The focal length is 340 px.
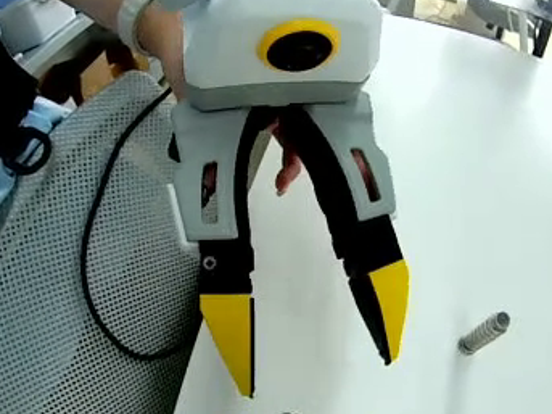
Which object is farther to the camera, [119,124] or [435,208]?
[435,208]

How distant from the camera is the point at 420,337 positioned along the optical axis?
0.224 meters

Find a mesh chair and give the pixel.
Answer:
(24,403)

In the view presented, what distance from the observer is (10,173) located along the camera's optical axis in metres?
0.165

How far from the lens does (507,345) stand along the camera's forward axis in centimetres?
20.9

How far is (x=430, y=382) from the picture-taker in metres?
0.202

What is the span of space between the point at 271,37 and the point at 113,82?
0.588ft

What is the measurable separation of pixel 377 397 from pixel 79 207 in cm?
24.6

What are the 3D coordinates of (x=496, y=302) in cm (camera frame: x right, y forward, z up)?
(18.5, 23.3, -7.2)

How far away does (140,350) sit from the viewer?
231mm

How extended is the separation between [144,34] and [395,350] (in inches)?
8.54

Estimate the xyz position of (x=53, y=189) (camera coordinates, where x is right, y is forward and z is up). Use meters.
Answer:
(-0.148, 0.194, 0.018)

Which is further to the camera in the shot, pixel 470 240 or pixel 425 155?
pixel 425 155

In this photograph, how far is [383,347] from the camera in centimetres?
14.4

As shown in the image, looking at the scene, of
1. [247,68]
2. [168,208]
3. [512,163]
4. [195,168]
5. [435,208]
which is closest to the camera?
[247,68]

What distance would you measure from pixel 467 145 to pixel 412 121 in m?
0.071

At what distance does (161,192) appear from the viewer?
0.859 feet

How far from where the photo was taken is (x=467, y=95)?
41.3 centimetres
